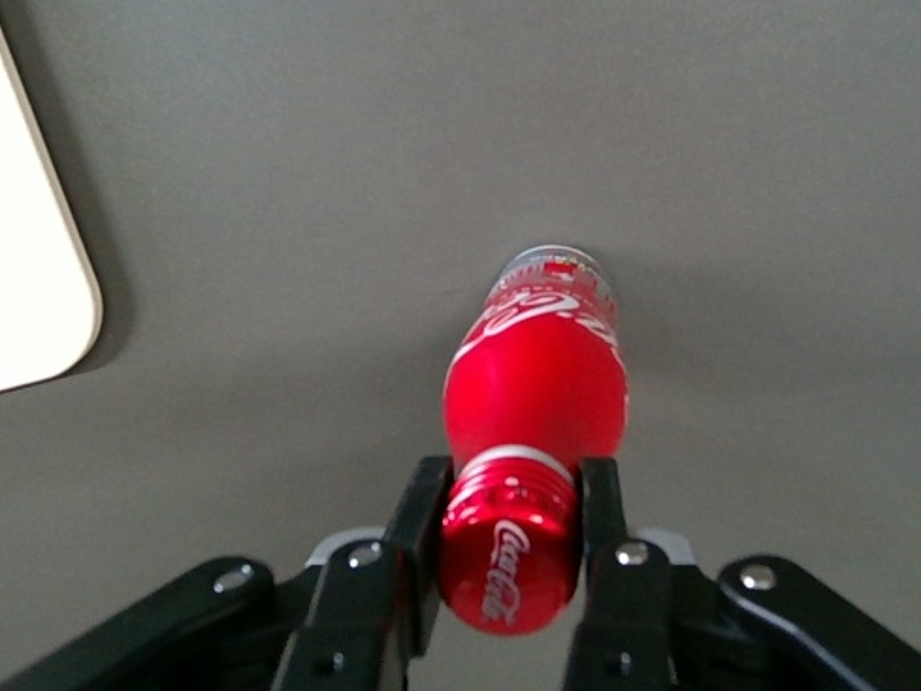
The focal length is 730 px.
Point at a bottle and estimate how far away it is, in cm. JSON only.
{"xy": [537, 385], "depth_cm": 16.7}
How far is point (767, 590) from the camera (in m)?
0.10
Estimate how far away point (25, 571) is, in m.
0.33
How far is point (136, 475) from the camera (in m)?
0.32
